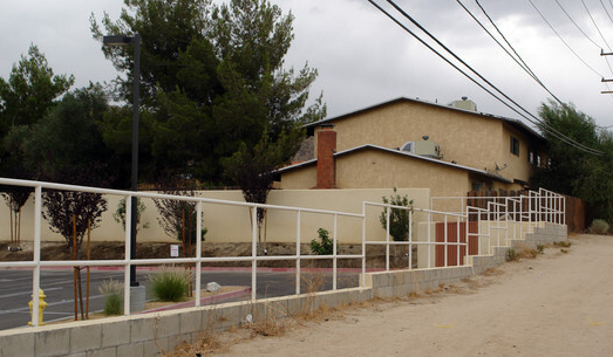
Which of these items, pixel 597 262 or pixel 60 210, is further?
pixel 597 262

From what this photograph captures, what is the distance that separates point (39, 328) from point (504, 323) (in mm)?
7280

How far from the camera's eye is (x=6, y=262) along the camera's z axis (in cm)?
629

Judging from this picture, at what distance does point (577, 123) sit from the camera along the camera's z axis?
43716 millimetres

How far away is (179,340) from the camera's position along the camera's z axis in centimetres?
847

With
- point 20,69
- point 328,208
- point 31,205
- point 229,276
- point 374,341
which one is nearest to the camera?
point 31,205

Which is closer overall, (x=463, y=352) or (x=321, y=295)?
(x=463, y=352)

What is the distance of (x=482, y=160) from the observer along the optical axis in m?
36.7

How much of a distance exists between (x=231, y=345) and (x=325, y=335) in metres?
1.63

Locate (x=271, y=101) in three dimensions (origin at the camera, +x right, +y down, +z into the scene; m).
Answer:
(-1.94, -4.27, 38.48)

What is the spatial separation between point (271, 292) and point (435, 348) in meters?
5.06

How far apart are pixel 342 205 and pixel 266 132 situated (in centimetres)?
755

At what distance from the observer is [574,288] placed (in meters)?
16.5

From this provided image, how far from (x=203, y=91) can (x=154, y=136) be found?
3714mm

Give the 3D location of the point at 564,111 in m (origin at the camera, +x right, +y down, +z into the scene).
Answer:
(16.59, -4.30, 44.93)

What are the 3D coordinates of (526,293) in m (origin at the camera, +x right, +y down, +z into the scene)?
(4.94, 2.57, 15.65)

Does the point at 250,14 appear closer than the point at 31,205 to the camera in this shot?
No

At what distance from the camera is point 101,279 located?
10.6 m

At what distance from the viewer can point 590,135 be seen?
1711 inches

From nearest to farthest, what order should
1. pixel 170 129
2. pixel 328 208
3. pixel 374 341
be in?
pixel 374 341, pixel 328 208, pixel 170 129

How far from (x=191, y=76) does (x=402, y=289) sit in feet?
80.5

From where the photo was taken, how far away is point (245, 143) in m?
35.1

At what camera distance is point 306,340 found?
31.3 feet
